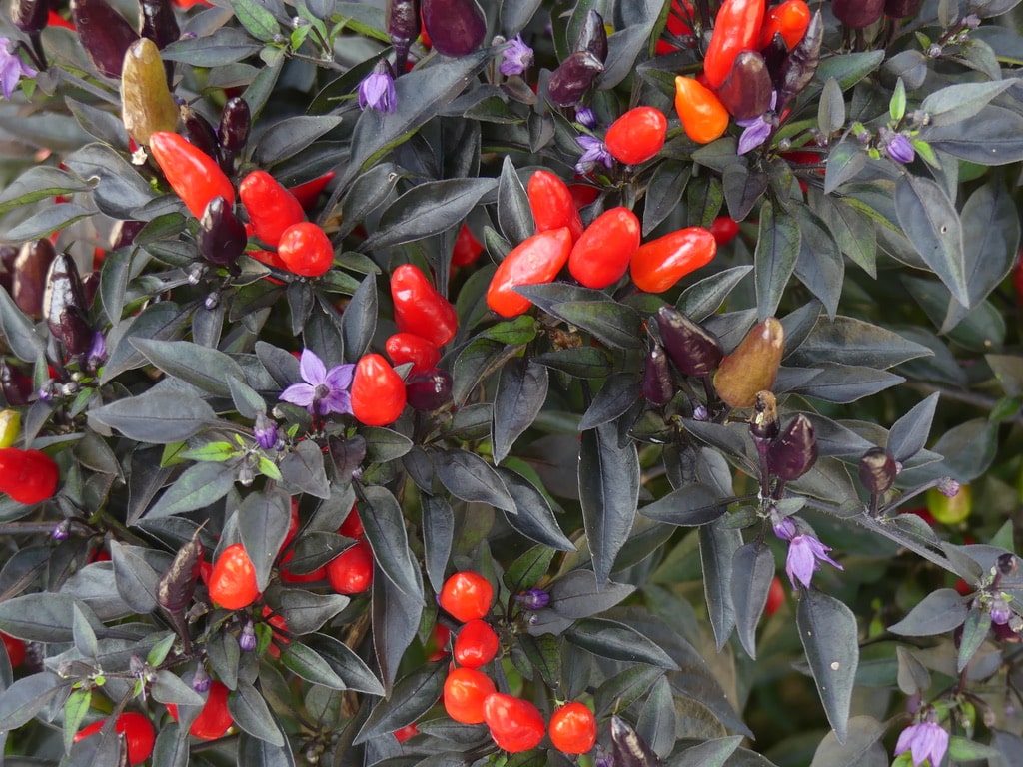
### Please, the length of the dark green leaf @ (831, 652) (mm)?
34 millimetres or so.

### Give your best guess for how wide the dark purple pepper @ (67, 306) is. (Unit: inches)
About 0.4 inches across.

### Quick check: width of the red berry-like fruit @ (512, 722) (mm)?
Probably around 12 millimetres.

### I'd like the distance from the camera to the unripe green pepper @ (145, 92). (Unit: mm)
Around 327 millimetres.

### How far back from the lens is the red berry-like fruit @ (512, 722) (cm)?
Close to 31.9 centimetres.

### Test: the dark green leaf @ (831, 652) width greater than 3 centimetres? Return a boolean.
false

